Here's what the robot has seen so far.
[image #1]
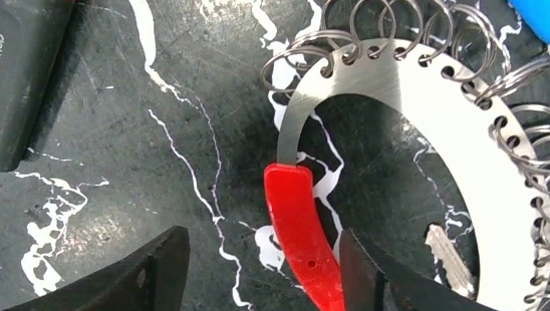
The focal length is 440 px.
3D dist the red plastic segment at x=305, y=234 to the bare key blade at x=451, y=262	5.8 cm
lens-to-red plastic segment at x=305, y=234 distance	16.0 cm
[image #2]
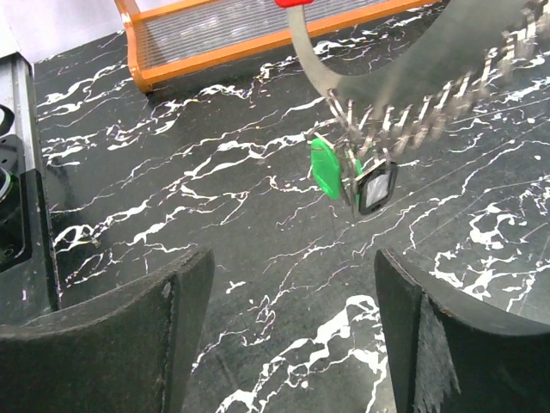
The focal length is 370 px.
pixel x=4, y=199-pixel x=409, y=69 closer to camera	pixel x=409, y=69
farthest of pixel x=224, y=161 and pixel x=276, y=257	pixel x=224, y=161
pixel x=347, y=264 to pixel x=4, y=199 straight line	34.4 cm
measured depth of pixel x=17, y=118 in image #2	50.6 cm
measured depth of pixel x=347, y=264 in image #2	28.2 cm
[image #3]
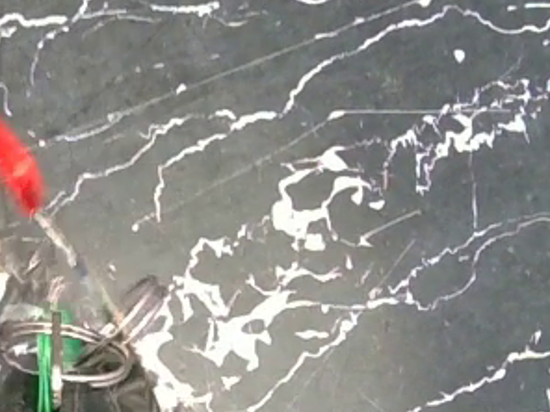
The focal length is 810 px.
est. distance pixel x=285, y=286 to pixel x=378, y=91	9.0 cm
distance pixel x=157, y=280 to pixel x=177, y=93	7.5 cm
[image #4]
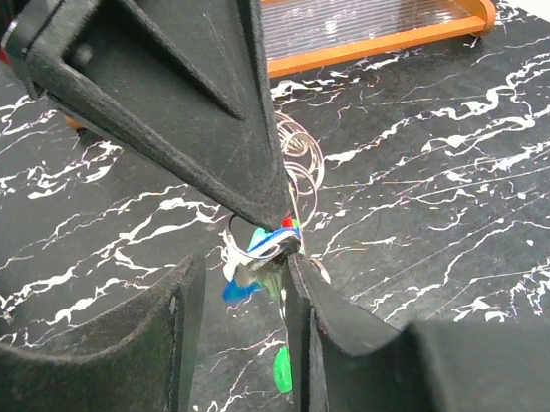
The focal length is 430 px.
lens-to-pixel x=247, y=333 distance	29.8 cm
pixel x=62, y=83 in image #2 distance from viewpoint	53.8 cm
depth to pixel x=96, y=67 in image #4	10.2 cm
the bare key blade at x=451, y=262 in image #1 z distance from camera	16.2 cm
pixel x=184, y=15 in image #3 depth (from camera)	32.8 cm
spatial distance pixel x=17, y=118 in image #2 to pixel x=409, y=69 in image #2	52.9 cm
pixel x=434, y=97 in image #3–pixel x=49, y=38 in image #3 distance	15.7 cm
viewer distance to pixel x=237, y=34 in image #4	12.0 cm
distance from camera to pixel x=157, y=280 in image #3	29.6 cm
